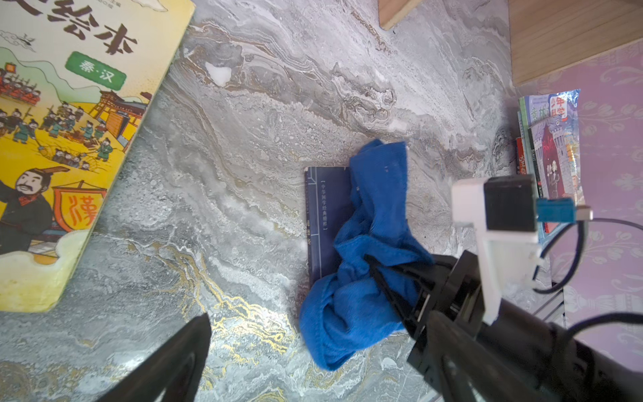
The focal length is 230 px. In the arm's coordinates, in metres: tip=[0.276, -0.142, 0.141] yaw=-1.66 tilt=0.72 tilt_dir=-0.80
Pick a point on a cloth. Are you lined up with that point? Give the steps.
Cloth: at (349, 317)
Going straight down, the gripper lands at: (249, 262)
Gap right in the picture ≈ 0.079 m
Gap up in the picture ≈ -0.046 m
Picture right, in the arm's axes = (cos(yaw), sin(yaw)) = (cos(-1.66), sin(-1.66)) = (-0.089, -0.996)
Picture up, in the arm's axes = (-sin(yaw), cos(yaw)) = (0.996, -0.089)
Move = gap right × picture right + gap up × picture up = 0.079 × (-0.089, -0.996) + (-0.046) × (0.996, -0.089) = (-0.053, -0.075) m
Target = tip + move = (0.276, -0.142) + (-0.053, -0.075) = (0.223, -0.217) m
Distance to move = √((-0.053)² + (-0.075)²) = 0.092 m
Lined up (within 0.02 m)? 0.092 ≥ 0.02, so no
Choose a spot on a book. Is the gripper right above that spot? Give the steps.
Book: at (85, 55)
Going straight down, the gripper lands at: (249, 262)
Gap right in the picture ≈ -0.116 m
Gap up in the picture ≈ 0.147 m
Picture right, in the arm's axes = (cos(yaw), sin(yaw)) = (cos(-1.66), sin(-1.66)) = (-0.089, -0.996)
Picture up, in the arm's axes = (-sin(yaw), cos(yaw)) = (0.996, -0.089)
Move = gap right × picture right + gap up × picture up = -0.116 × (-0.089, -0.996) + 0.147 × (0.996, -0.089) = (0.157, 0.102) m
Target = tip + move = (0.276, -0.142) + (0.157, 0.102) = (0.433, -0.040) m
Distance to move = √(0.157² + 0.102²) = 0.187 m
Lined up (within 0.02 m)? 0.187 ≥ 0.02, so no
